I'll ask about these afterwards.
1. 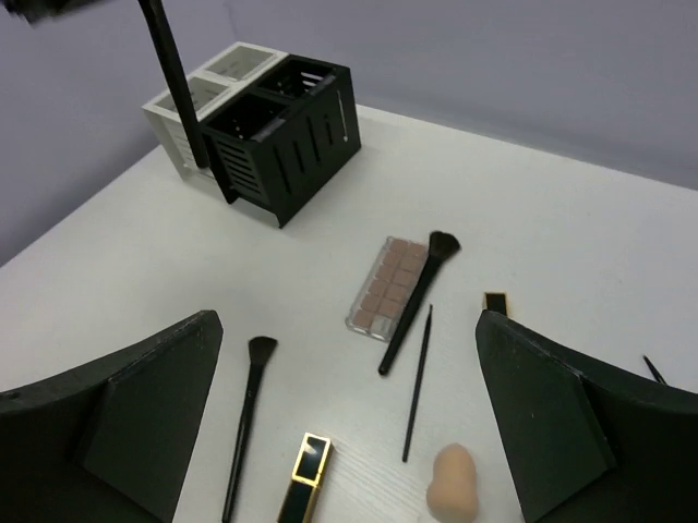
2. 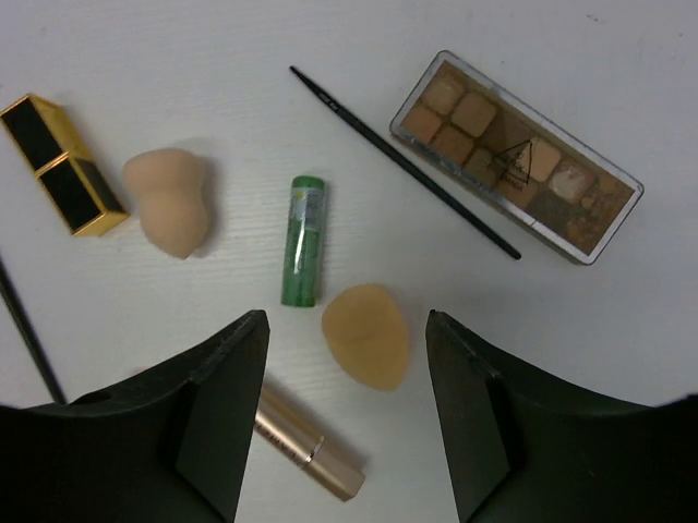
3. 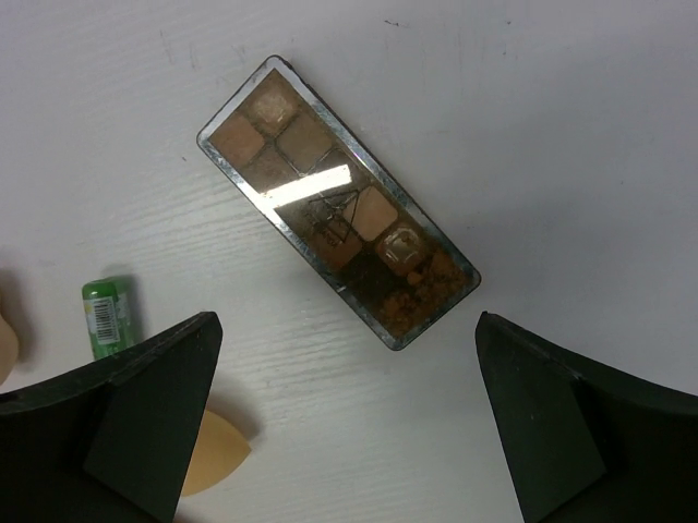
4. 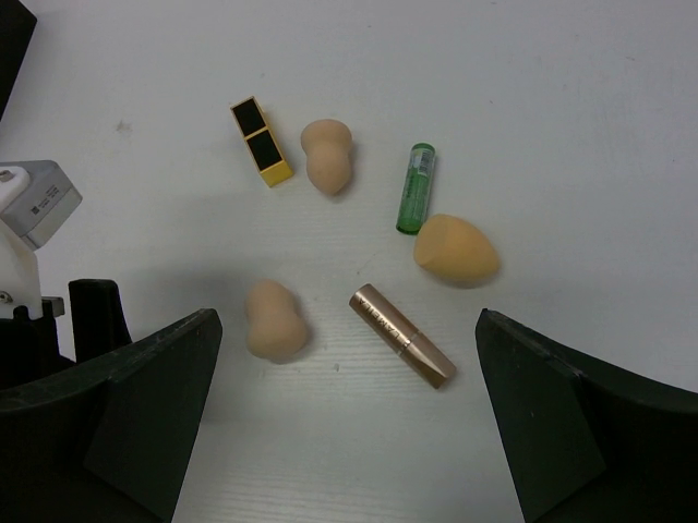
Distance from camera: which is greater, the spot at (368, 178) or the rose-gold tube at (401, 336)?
spot at (368, 178)

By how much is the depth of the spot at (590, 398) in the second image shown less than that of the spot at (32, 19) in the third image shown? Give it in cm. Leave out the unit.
11.6

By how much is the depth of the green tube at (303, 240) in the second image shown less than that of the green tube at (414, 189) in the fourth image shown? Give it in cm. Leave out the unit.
8.4

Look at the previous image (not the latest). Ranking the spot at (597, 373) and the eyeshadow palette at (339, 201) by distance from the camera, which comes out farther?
eyeshadow palette at (339, 201)

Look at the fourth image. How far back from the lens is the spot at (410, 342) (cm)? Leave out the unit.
26.5

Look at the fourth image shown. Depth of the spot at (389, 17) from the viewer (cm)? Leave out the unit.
38.0

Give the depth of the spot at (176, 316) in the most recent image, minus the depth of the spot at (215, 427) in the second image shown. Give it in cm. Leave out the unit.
23.1

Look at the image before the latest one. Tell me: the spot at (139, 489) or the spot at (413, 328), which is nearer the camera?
spot at (139, 489)

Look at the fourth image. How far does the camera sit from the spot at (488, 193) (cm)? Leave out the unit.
30.8

